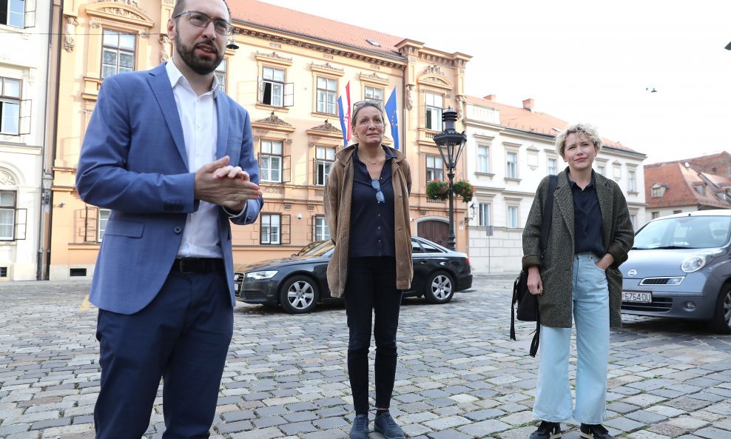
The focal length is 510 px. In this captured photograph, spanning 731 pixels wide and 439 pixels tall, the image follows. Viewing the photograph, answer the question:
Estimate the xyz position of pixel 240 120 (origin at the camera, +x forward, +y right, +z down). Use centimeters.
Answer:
(214, -53, -42)

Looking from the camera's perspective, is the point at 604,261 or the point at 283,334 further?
the point at 283,334

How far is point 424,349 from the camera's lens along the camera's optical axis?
18.6 feet

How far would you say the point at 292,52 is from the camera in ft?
81.6

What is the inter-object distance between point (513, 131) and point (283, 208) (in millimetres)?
16320

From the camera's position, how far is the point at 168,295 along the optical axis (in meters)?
1.73

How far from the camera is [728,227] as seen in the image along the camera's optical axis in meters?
7.02

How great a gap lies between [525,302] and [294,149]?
22.1m

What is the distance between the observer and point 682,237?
7301 mm

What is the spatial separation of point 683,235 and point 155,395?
7728 millimetres

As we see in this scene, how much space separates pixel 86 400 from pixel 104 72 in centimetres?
2014

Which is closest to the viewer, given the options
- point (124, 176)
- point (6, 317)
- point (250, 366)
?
point (124, 176)

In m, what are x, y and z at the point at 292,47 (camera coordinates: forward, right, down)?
(24.86, -3.58, -8.47)

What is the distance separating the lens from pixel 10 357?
17.2 feet

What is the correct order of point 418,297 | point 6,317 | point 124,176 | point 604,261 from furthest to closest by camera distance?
point 418,297 > point 6,317 > point 604,261 > point 124,176

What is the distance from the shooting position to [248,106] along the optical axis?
23.4m

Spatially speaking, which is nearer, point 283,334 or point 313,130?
point 283,334

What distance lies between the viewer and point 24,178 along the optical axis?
1867 centimetres

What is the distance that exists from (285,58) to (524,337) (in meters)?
21.2

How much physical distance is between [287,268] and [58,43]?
17.0 metres

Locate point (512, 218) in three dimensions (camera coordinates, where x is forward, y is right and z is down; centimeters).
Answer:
(3181, 924, -9)

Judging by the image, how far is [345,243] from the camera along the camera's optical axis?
10.3 feet

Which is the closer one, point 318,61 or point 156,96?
point 156,96
